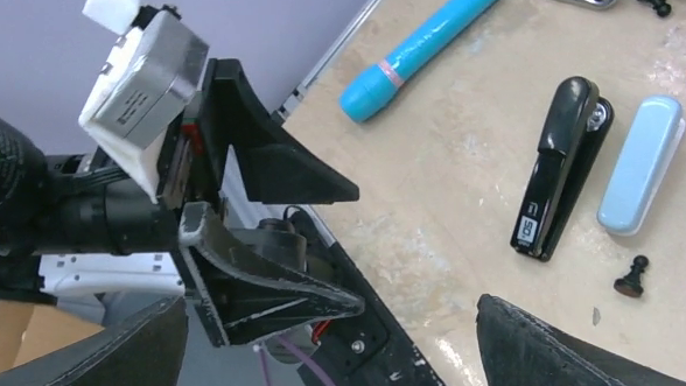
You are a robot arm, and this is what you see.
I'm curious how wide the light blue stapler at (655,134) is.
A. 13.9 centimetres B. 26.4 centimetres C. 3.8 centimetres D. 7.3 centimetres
C

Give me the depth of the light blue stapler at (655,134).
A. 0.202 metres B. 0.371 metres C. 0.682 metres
B

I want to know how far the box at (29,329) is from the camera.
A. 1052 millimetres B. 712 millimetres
B

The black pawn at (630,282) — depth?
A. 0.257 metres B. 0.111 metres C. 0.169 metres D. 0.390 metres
D

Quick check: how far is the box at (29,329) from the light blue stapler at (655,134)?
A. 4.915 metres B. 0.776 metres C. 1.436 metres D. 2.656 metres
B

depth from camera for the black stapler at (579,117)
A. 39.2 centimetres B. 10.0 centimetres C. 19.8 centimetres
A

